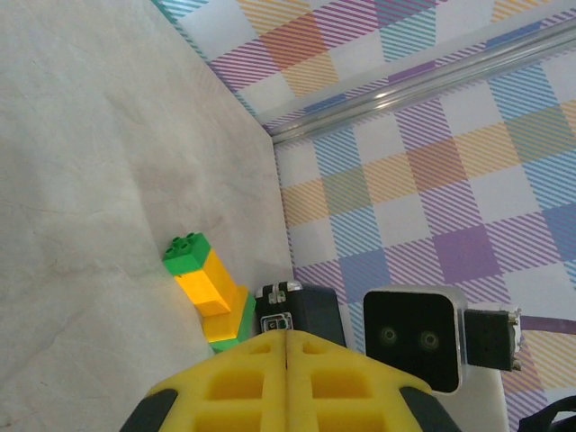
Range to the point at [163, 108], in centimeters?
The depth of the point at [163, 108] is 38.5 centimeters.

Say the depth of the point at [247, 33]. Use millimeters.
The distance from the camera to the point at [247, 33] is 532 millimeters.

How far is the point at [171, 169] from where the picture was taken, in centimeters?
From the lens, the point at [171, 169] is about 36.9 centimeters away.

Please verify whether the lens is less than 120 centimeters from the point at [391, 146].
yes

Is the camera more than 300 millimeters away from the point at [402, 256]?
yes

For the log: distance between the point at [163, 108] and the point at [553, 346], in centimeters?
As the crow flies, the point at [163, 108] to the point at [553, 346] is 64.7 centimeters.

